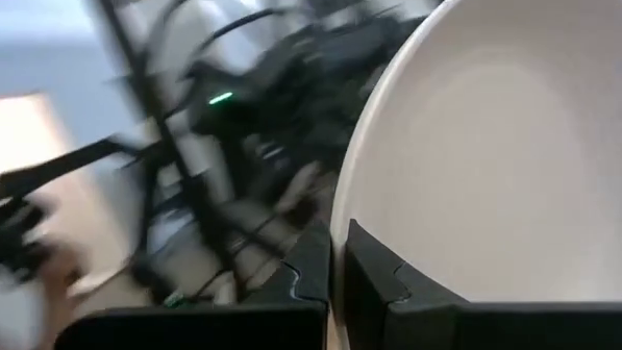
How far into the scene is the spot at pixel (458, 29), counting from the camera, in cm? The z-distance from the camera to the spot at pixel (458, 29) is 12 cm.
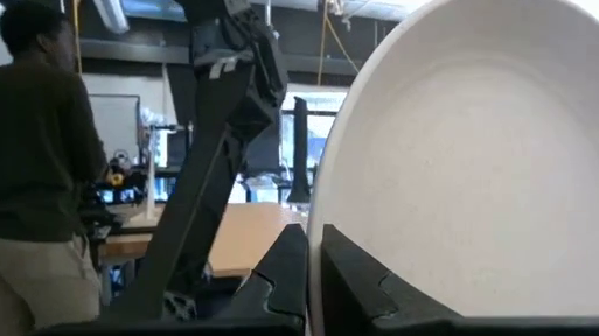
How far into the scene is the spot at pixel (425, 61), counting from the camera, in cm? The z-distance from the camera to the spot at pixel (425, 61) is 13 cm.
